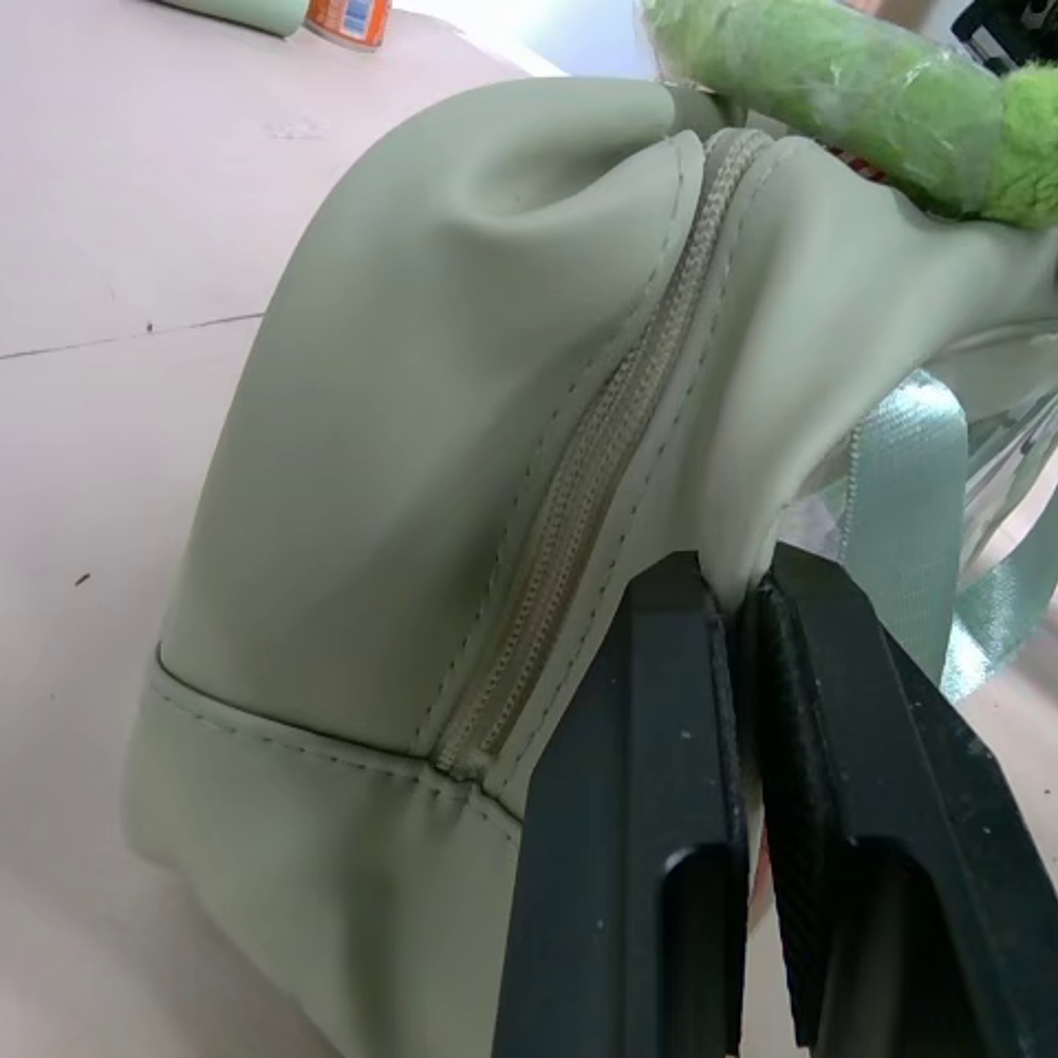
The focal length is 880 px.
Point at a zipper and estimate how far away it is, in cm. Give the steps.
Position in the image: (600, 446)
Endpoints: (459, 774), (740, 130)
Span in the image = sqrt((740 - 459)^2 + (774 - 130)^2) = 703 px
Real span: about 9.0 cm
Depth = focal length * real span / span in the image = 880 * 9.0 / 703 = 11.3 cm
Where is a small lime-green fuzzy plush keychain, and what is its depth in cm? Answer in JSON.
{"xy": [1037, 144], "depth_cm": 11.5}
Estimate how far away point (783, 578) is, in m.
0.09
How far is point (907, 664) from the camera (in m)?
0.07
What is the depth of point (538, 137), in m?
0.10
